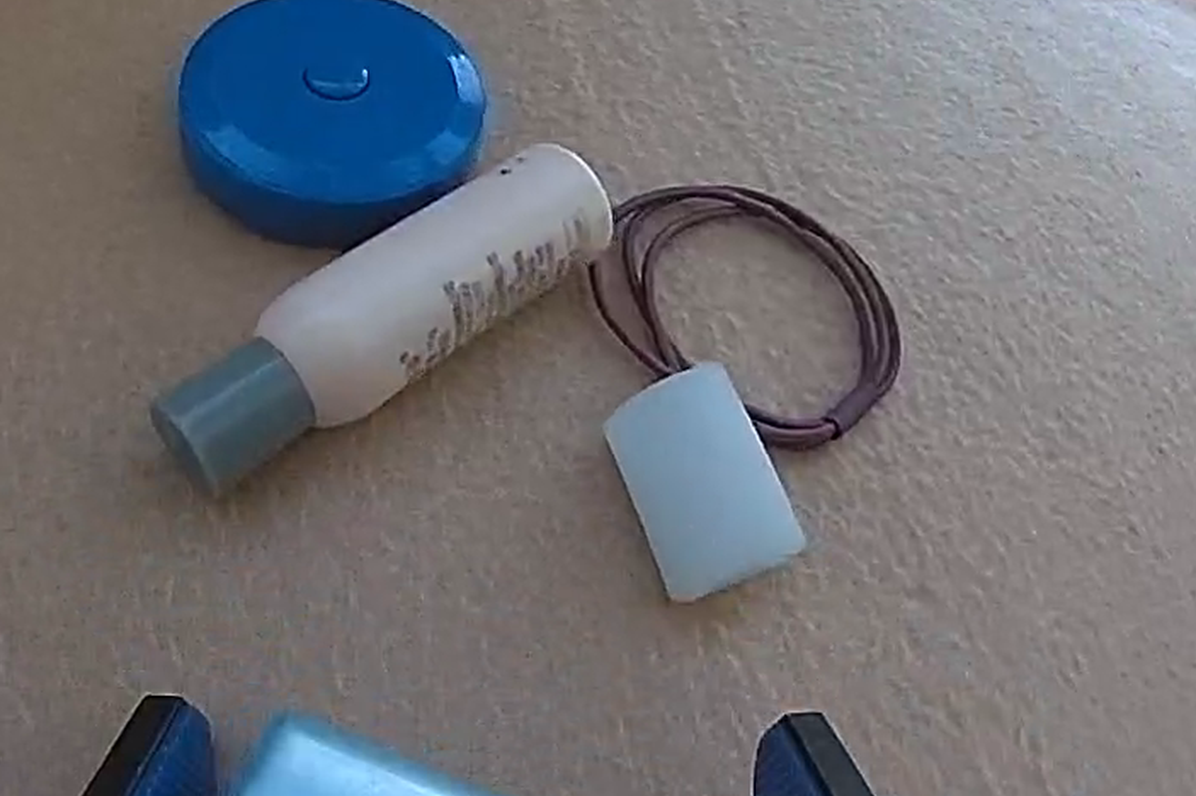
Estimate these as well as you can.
> State whether the blue round lid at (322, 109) lies to the right or left of the white cap at (691, 454) as seen in the image.
left
> Is the 0.009 m opening of the gripper wide enough for the white cap at (691, 454)? Reply YES or NO.
NO
> in the picture, is the blue round lid down or up relative to the white cap at (691, 454)?
up
